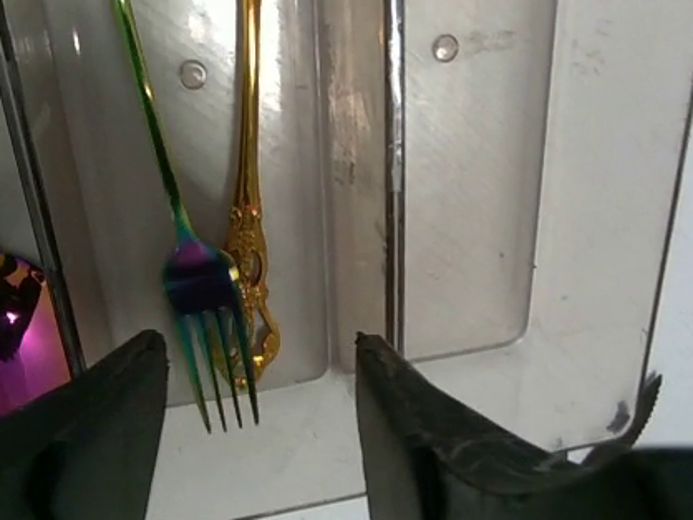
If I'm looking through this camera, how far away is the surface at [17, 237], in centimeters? 19 centimeters
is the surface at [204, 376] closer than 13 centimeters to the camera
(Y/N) N
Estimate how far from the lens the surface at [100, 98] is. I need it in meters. 0.18 meters
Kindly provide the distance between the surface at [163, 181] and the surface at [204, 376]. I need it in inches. 3 inches
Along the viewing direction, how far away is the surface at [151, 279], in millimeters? 207 millimeters
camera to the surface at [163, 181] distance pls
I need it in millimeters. 197 millimeters
